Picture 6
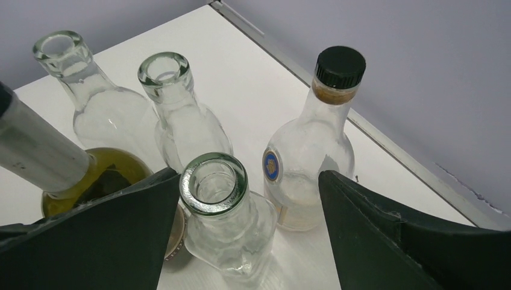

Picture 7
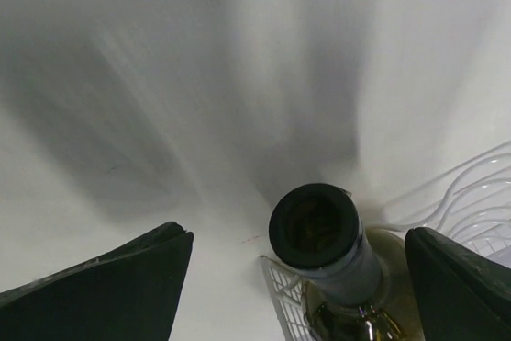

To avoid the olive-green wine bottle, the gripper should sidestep left.
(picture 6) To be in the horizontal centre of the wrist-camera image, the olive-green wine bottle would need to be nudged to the right.
